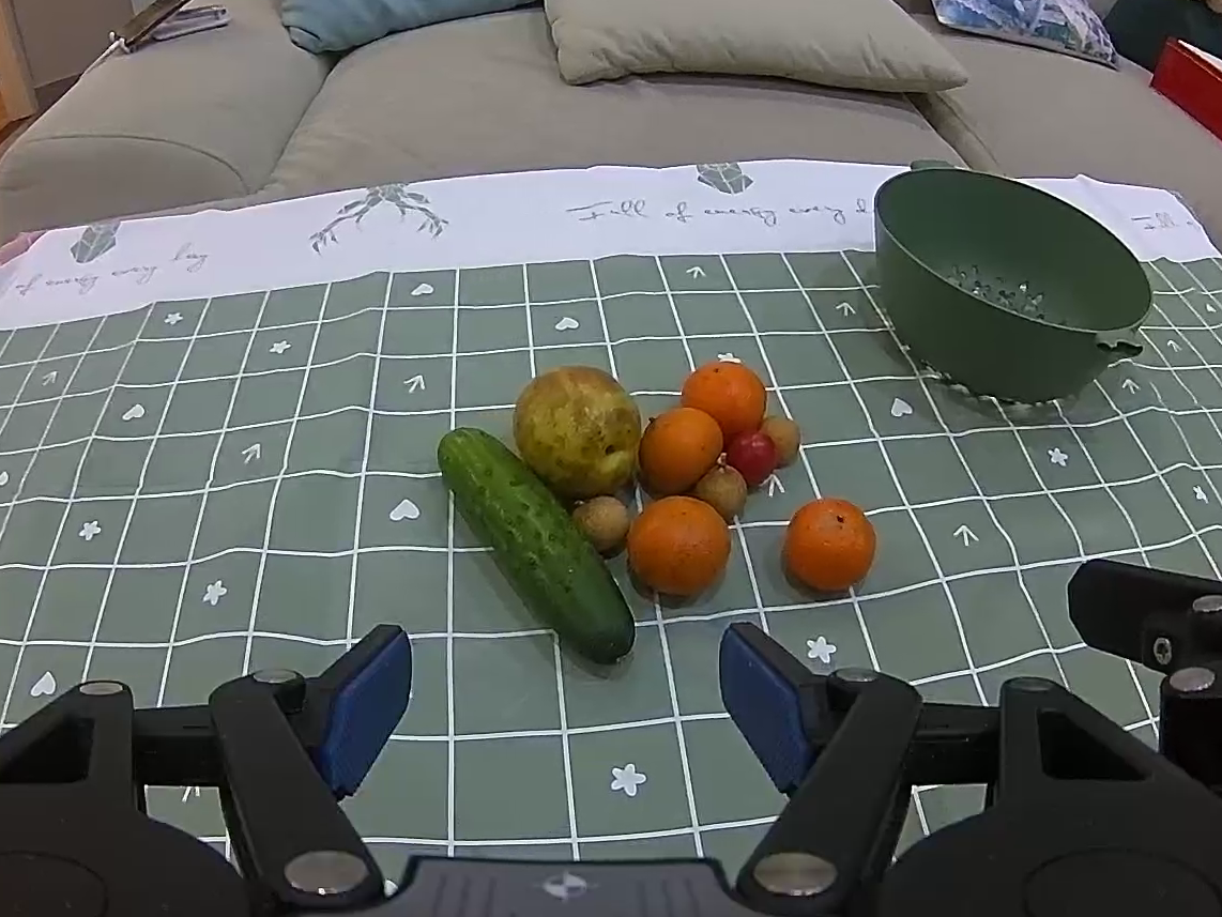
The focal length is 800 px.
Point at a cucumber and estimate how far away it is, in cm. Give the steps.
Position in the image: (508, 505)
Endpoints: (502, 568), (570, 519)
Size in pixels = sqrt((570 - 502)^2 + (568 - 519)^2) = 84 px
True size: about 3.8 cm
Distance = focal length * true size / size in pixels = 800 * 3.8 / 84 = 36.2 cm
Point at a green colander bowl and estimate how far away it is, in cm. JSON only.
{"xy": [990, 235], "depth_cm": 51.5}
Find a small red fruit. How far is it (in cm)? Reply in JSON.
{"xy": [752, 453], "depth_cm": 39.5}
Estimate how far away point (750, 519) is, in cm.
39.3
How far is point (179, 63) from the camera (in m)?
0.78
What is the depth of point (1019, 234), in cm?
50.4
